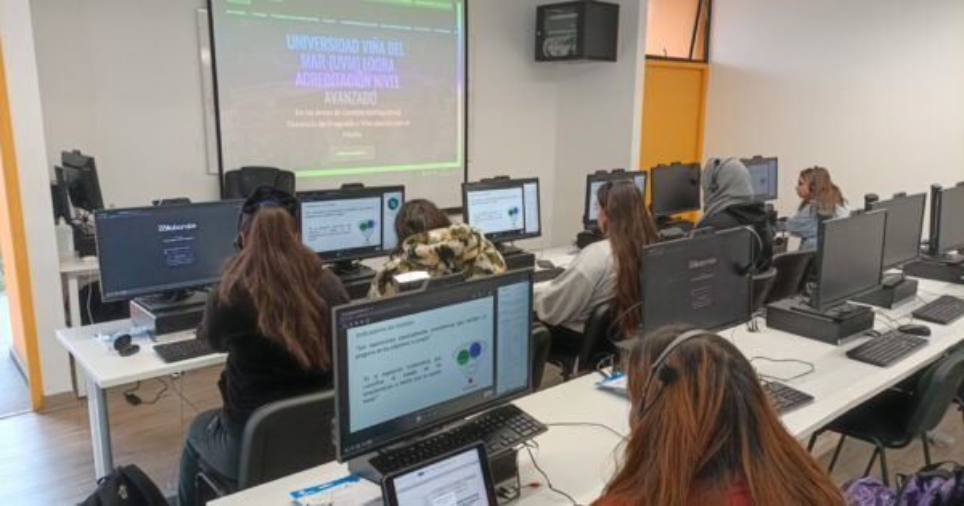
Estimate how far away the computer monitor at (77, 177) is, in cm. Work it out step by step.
Edge pixels: (74, 149), (88, 211)
Physical size ≈ 33.5 cm
Apparent size = √((88 − 74)² + (211 − 149)²) = 64 px
Focal length ≈ 710 px
Depth = focal length × physical size / apparent size = 710 × 33.5 / 64 = 371.6 cm
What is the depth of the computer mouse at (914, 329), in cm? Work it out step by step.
Edge pixels: (896, 328), (931, 331)
Physical size ≈ 13.7 cm
Apparent size = √((931 − 896)² + (331 − 328)²) = 35 px
Depth = focal length × physical size / apparent size = 710 × 13.7 / 35 = 277.9 cm
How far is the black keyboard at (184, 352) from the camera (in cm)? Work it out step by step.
Edge pixels: (153, 346), (215, 352)
Physical size ≈ 22.3 cm
Apparent size = √((215 − 153)² + (352 − 346)²) = 62 px
Depth = focal length × physical size / apparent size = 710 × 22.3 / 62 = 255.4 cm
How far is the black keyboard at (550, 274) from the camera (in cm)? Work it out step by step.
Edge pixels: (533, 274), (564, 270)
Physical size ≈ 17.6 cm
Apparent size = √((564 − 533)² + (274 − 270)²) = 31 px
Depth = focal length × physical size / apparent size = 710 × 17.6 / 31 = 403.1 cm
